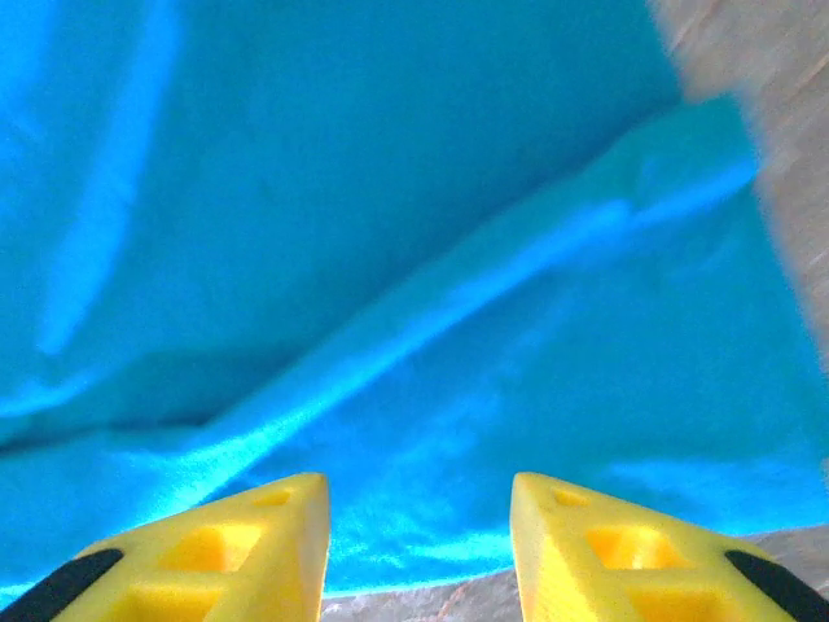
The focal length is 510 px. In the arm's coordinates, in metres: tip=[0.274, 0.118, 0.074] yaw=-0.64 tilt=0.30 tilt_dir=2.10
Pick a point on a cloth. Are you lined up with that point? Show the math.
Cloth: at (424, 252)
Going straight down, the gripper lands at: (476, 363)
Error right in the picture ≈ -0.016 m
Error up in the picture ≈ 0.032 m
Picture right, in the arm's axes = (cos(yaw), sin(yaw)) = (cos(-0.64), sin(-0.64)) = (0.802, -0.597)
Picture up, in the arm's axes = (-sin(yaw), cos(yaw)) = (0.597, 0.802)
Move = error right × picture right + error up × picture up = -0.016 × (0.802, -0.597) + 0.032 × (0.597, 0.802) = (0.006, 0.035) m
New position = tip + move = (0.274, 0.118) + (0.006, 0.035) = (0.280, 0.153) m
Length of the move = √(0.006² + 0.035²) = 0.036 m
Lined up (within 0.02 m)? 0.036 ≥ 0.02, so no
